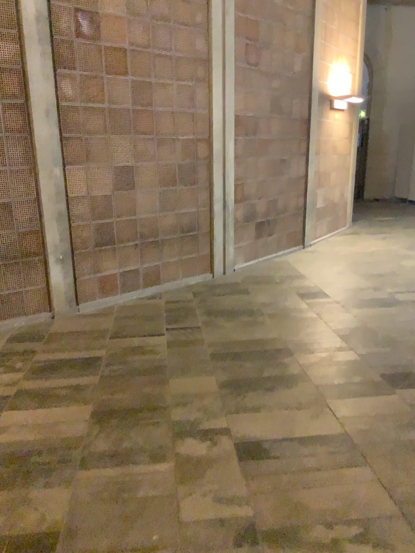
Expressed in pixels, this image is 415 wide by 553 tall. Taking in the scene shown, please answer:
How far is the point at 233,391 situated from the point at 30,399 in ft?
4.03

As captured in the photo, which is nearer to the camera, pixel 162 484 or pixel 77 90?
pixel 162 484

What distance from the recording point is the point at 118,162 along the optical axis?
4266 millimetres

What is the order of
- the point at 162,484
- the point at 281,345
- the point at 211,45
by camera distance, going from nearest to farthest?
the point at 162,484 < the point at 281,345 < the point at 211,45

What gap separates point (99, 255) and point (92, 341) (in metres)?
1.03

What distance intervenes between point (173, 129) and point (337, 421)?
10.7 ft

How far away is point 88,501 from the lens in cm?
194

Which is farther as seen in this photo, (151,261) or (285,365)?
(151,261)

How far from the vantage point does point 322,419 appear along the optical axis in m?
2.50

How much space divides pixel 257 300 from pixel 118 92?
2316mm

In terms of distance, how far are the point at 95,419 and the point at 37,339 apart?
4.54 feet

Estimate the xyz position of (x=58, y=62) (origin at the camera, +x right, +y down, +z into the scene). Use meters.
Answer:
(-1.21, -1.70, 3.73)

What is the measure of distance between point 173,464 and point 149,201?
2942mm

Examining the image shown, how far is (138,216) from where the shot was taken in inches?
178

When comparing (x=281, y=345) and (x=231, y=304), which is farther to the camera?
(x=231, y=304)

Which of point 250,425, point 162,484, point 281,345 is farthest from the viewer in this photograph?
point 281,345

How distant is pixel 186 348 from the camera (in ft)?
11.2

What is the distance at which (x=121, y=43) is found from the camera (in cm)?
405

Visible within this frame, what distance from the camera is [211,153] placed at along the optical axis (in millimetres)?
4977

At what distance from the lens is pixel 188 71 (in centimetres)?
460

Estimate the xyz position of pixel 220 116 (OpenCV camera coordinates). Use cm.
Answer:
(15, -168, 498)

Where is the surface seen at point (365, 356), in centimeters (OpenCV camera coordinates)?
(113, 61, 324)

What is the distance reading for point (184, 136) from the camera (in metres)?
4.72
